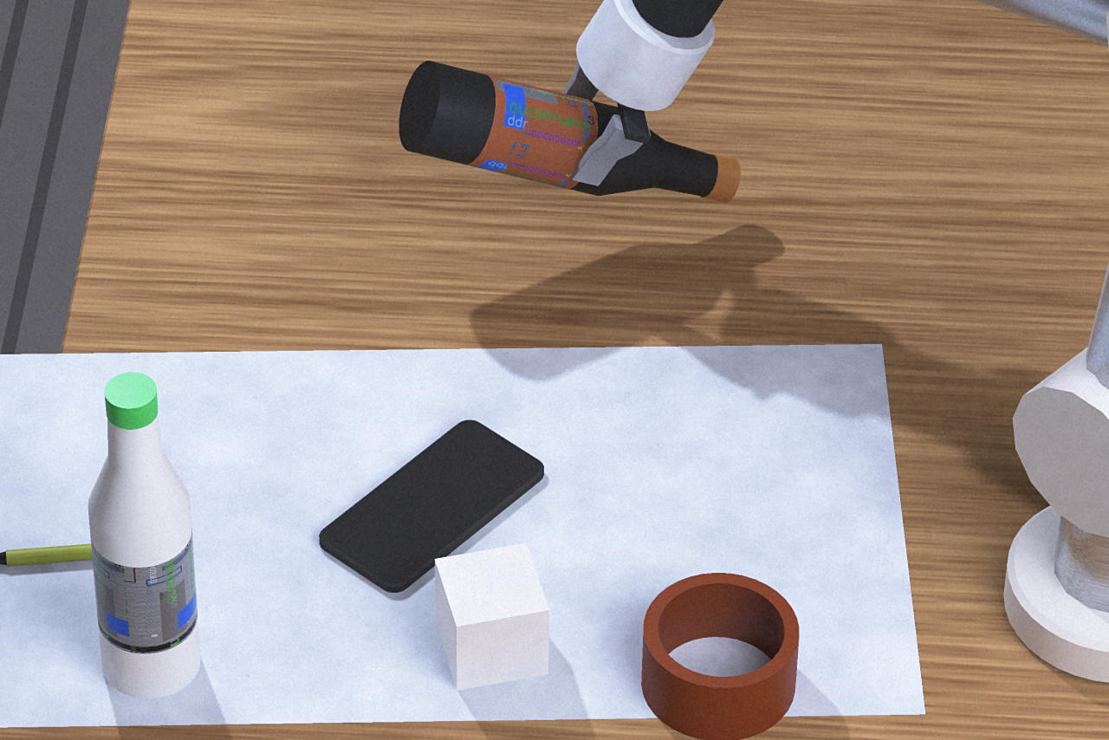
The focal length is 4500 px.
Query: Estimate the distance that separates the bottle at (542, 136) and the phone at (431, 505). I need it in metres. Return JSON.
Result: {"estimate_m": 0.26}
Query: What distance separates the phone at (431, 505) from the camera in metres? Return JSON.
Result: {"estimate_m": 2.82}
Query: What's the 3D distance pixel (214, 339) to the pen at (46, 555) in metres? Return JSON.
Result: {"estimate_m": 0.22}
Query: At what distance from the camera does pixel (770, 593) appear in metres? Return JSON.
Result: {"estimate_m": 2.72}
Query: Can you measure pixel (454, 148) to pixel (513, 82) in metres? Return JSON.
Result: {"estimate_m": 0.06}
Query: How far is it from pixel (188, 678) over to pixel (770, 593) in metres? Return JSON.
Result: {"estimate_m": 0.36}
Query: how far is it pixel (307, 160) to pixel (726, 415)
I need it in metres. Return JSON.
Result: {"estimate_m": 0.37}
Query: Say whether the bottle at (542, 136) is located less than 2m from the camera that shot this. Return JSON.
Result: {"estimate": false}
